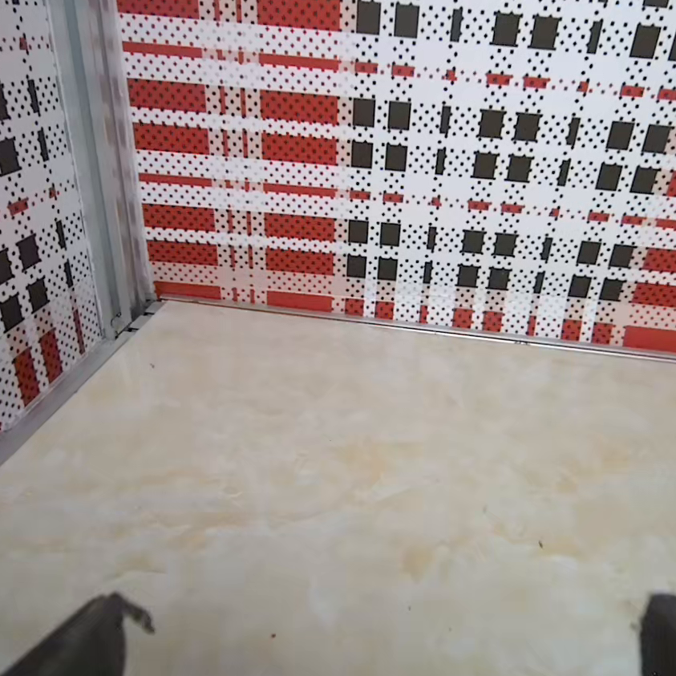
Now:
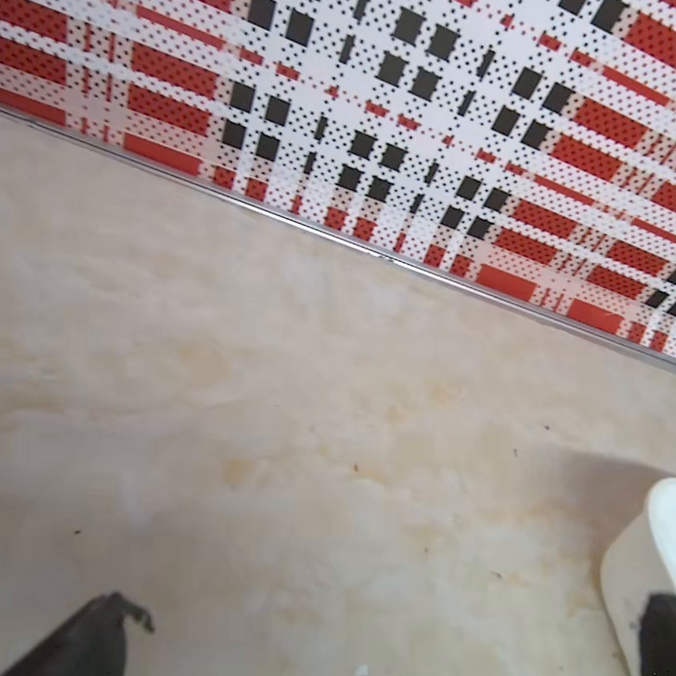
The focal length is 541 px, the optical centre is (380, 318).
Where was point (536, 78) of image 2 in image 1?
[628, 127]
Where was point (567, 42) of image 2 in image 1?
[650, 85]
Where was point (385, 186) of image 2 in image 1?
[503, 274]
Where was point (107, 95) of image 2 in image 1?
[249, 263]
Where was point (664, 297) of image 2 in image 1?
out of view
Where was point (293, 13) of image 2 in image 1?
[388, 147]
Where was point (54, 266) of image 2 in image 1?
[224, 404]
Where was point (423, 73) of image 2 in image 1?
[515, 159]
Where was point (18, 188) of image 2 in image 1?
[189, 349]
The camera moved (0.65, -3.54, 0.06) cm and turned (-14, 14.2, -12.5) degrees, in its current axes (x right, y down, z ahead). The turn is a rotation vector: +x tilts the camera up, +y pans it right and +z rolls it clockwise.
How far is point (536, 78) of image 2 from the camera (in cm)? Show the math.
In image 1: (628, 127)
Lens distortion: small, but non-square pixels can throw off triangulation
Depth by eye ≈ 43.5 cm
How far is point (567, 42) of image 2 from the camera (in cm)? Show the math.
In image 1: (650, 85)
Lens distortion: small, but non-square pixels can throw off triangulation
Depth by eye ≈ 41.8 cm
